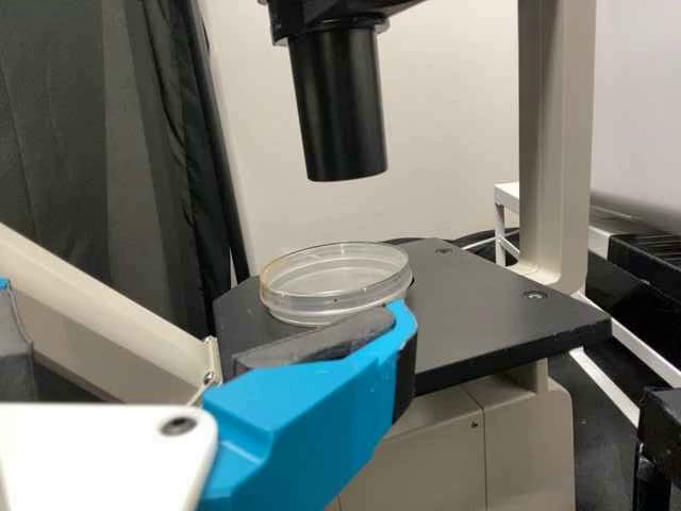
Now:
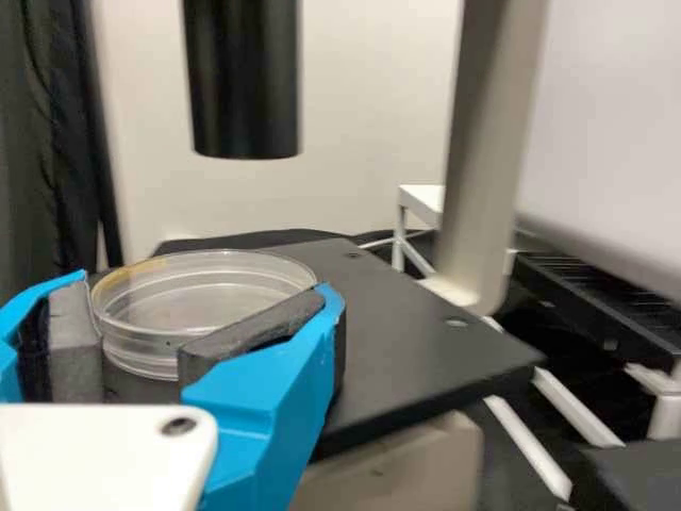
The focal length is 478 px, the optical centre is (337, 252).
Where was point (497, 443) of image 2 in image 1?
[611, 422]
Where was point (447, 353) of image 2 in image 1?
[522, 317]
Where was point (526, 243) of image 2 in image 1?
[623, 226]
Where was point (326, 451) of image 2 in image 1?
[422, 386]
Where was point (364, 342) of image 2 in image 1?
[452, 313]
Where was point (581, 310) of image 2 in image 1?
[678, 283]
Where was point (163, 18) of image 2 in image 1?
[268, 68]
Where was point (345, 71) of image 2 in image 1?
[433, 85]
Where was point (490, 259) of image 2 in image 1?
[567, 240]
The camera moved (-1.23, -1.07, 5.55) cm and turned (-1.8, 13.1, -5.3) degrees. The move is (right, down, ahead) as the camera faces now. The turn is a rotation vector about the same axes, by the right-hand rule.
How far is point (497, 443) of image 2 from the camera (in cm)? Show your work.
Match in image 1: (611, 422)
Lens distortion: small
With the camera's turn undone = (611, 422) rotated by (1.8, -13.1, 5.3) degrees = (465, 408)
Parallax in y = 408 - 443 = -35 px
Pixels from centre = 408 - 252 = 156 px
Depth = (focal length · move down - pixels from centre · move ahead) / parallax = (478 · (-1.07) - 156 · 5.55) / (-35) = (-511.46 - 865.8) / (-35) = -1377.26 / (-35) = 39.4 cm
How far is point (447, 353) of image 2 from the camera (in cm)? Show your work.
Match in image 1: (522, 317)
Lens distortion: small
With the camera's turn undone = (522, 317) rotated by (1.8, -13.1, 5.3) degrees = (399, 309)
Parallax in x = 399 - 447 = -48 px
Pixels from centre = 399 - 337 = 62 px
Depth = (focal length · move right - pixels from centre · move ahead) / parallax = (478 · (-1.23) - 62 · 5.55) / (-48) = (-587.94 - 344.1) / (-48) = -932.04 / (-48) = 19.4 cm
